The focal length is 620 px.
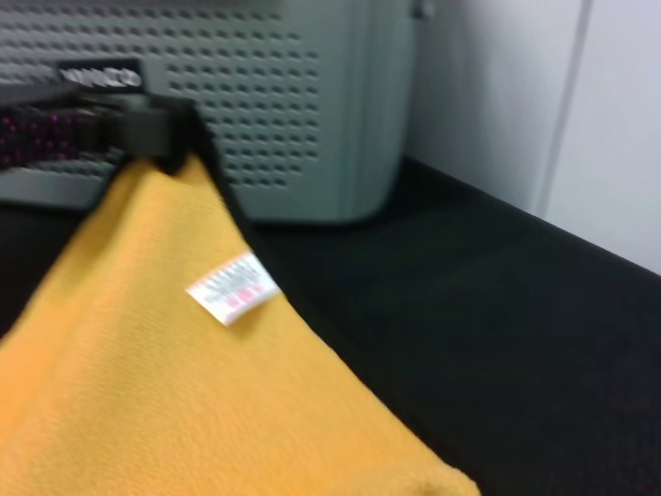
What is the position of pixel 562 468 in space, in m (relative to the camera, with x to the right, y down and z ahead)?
(0.091, 0.088, 0.254)

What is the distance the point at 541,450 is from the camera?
26.4cm

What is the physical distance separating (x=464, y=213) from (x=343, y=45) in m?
0.17

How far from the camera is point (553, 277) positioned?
390 mm

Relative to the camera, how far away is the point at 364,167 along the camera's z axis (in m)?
0.41

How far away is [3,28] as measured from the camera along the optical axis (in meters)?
0.36

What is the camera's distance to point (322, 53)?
35.5 centimetres

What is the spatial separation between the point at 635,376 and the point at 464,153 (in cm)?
30.1

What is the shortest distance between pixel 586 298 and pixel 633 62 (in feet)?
0.54

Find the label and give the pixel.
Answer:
(232, 286)

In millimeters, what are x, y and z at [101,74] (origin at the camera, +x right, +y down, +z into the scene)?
(-137, -103, 369)

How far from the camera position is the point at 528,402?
0.29m

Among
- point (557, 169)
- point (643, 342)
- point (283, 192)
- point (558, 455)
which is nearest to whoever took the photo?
point (558, 455)

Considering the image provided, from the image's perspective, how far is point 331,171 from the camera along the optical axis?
1.320 ft

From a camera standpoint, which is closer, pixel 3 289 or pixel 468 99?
pixel 3 289

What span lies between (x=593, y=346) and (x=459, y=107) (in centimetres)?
28.8

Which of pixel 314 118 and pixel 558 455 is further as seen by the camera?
pixel 314 118

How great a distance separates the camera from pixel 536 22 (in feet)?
1.53
